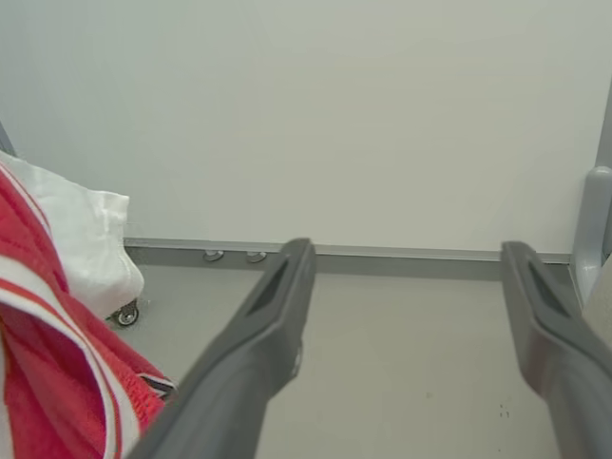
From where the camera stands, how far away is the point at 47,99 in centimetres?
78.2

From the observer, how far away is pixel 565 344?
0.241 feet

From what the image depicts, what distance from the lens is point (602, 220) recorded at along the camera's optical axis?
609 millimetres

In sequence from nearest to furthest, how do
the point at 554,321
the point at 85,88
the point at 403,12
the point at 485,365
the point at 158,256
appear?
the point at 554,321
the point at 403,12
the point at 485,365
the point at 85,88
the point at 158,256

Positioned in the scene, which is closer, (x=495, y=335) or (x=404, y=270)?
(x=495, y=335)

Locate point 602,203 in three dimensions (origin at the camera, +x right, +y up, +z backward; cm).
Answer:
(42.1, 3.5, -59.8)

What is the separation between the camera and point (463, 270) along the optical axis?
79.1cm

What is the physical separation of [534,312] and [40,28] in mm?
815

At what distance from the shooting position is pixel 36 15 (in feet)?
2.310

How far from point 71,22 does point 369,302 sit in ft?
1.962

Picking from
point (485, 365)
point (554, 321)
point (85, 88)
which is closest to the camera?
point (554, 321)

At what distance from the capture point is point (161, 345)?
0.773 meters

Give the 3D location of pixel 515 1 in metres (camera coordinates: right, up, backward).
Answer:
(0.247, 0.272, -0.509)

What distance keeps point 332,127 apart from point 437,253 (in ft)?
0.883

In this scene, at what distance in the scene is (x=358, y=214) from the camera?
0.745 m

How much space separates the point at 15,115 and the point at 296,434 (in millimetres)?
664

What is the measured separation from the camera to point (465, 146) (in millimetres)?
628

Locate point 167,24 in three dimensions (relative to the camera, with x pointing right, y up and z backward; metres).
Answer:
(-0.183, 0.276, -0.655)

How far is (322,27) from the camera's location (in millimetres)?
596

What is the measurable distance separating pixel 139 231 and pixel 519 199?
2.162 feet

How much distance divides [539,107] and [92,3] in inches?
24.30

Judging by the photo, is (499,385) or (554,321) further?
(499,385)
